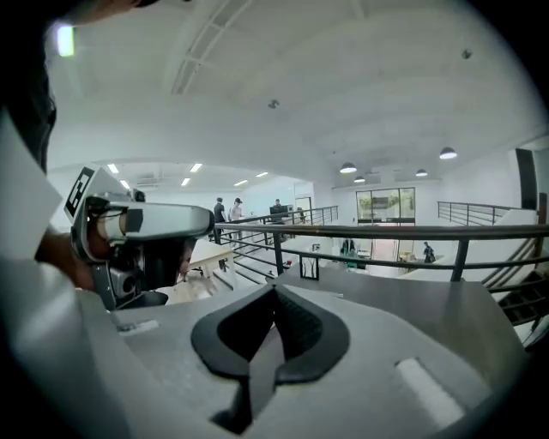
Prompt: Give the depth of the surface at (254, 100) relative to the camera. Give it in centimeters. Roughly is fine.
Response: approximately 215 centimeters

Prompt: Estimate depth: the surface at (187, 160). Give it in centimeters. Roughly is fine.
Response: approximately 178 centimeters

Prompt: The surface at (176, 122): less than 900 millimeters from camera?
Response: no

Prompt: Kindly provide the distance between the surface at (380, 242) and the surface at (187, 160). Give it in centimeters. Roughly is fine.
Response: approximately 738 centimeters

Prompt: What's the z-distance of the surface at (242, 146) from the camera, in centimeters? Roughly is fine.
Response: approximately 242 centimeters

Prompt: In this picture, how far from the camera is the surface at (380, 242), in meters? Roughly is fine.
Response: approximately 5.04 meters

